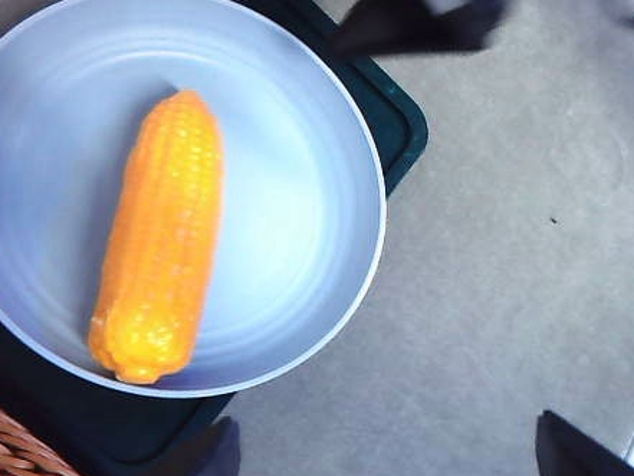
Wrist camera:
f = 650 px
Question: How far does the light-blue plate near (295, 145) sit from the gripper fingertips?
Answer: 0.27 metres

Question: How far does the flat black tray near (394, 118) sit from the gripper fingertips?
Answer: 0.31 metres

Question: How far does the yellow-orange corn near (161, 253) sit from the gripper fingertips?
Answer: 0.19 metres

